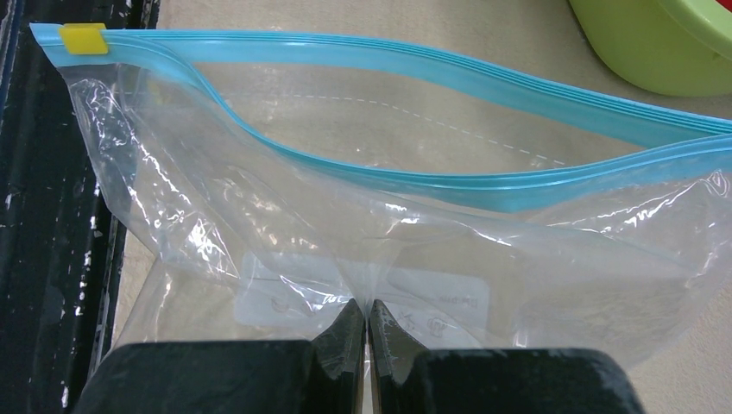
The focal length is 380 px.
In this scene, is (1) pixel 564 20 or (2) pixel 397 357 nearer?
(2) pixel 397 357

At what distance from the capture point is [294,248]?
0.19 meters

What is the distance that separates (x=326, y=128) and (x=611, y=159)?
13.8cm

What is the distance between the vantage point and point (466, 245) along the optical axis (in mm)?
190

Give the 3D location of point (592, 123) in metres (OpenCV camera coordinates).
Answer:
(0.108, -0.043, 0.183)

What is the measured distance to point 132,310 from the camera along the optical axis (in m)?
0.20

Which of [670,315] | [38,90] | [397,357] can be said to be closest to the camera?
[397,357]

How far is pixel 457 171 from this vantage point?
19.8 cm

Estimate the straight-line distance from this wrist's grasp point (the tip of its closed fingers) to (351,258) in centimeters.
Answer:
4.7

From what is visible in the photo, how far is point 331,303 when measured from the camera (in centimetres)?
18.6

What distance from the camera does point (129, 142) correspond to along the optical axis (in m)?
0.19

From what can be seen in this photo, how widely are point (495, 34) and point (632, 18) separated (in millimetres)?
68

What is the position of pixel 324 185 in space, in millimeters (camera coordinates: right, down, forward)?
(-24, -13, 192)

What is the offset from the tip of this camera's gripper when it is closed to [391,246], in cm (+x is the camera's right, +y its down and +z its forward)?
(1.2, -1.8, 4.4)

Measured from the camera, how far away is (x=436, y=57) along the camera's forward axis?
0.618 feet

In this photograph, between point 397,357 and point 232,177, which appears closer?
point 397,357

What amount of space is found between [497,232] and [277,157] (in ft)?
0.39

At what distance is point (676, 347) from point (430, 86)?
182 millimetres

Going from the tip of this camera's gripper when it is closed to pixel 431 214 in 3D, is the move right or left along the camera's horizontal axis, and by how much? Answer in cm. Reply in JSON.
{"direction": "right", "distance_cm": 3.2}

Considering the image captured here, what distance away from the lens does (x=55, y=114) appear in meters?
0.20

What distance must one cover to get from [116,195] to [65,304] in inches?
2.53

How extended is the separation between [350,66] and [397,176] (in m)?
0.07

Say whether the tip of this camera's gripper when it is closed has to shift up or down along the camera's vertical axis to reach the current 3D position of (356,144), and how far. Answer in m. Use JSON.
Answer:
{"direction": "up", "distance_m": 0.072}

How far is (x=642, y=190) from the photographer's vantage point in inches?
7.24

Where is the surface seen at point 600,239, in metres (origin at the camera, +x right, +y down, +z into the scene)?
(0.113, 0.014, 0.184)

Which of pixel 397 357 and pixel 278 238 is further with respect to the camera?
pixel 278 238

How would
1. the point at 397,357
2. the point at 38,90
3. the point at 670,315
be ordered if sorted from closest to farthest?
the point at 397,357
the point at 670,315
the point at 38,90
